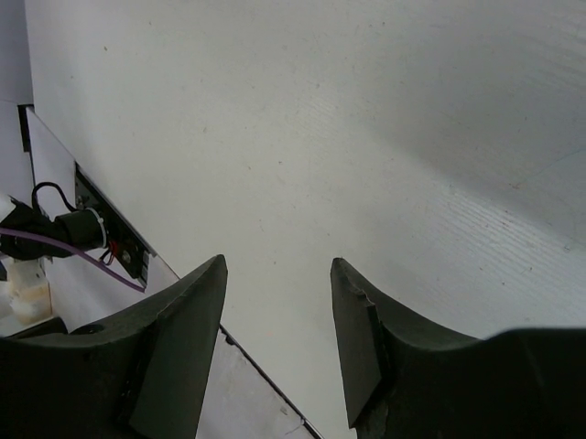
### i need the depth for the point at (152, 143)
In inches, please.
Roughly 16.3 inches

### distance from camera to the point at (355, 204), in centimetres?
Roughly 25.9 centimetres

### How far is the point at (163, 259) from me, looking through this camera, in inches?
Roughly 18.5 inches

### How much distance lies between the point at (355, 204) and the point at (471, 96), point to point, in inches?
Roughly 4.0 inches

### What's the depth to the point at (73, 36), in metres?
Roughly 0.470 metres

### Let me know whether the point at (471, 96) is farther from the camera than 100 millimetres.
Yes

